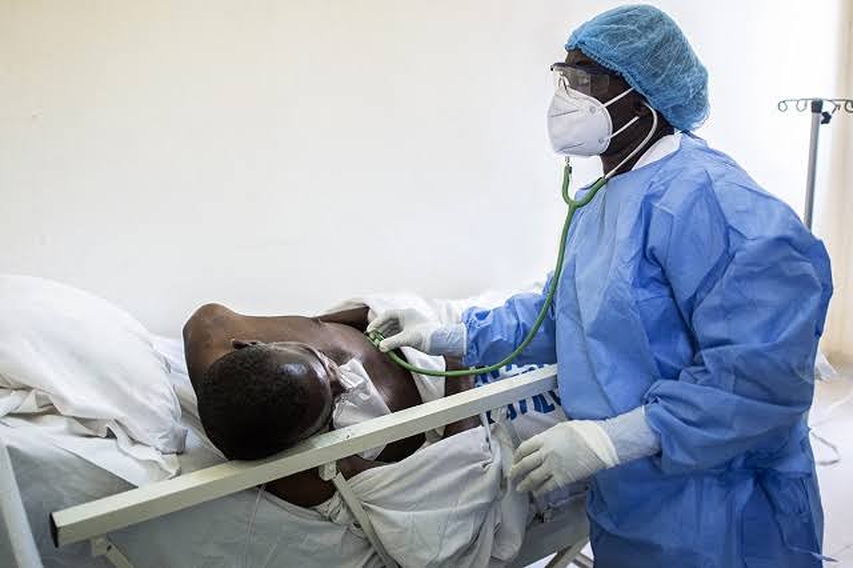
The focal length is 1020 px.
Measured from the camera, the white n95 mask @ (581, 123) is 1.41 m away.
